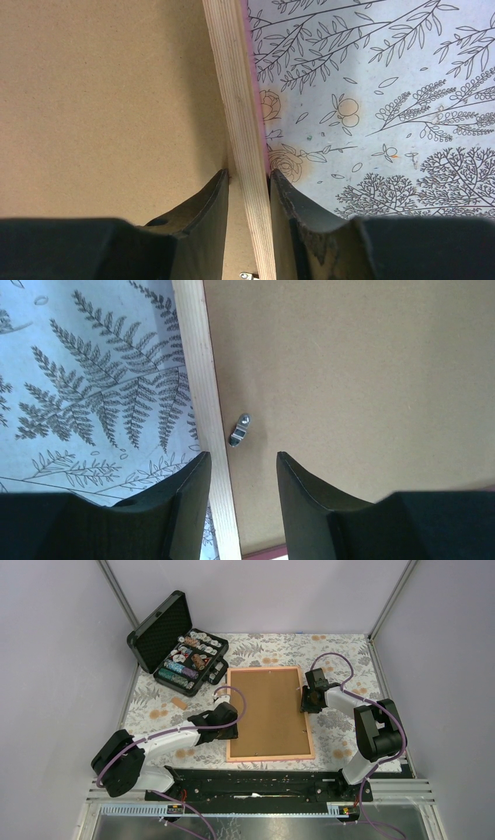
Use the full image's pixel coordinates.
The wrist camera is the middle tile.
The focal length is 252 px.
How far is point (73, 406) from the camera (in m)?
0.147
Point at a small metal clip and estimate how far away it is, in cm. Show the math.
Position in the image: (239, 430)
Edges: (231, 446), (248, 414)
Apparent size = sqrt((248 - 231)^2 + (446 - 414)^2) = 36 px
Real size: about 2.5 cm
Distance from the camera = focal length * real size / apparent size = 252 * 2.5 / 36 = 17.5 cm
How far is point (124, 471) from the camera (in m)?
0.165
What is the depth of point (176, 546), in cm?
7.2
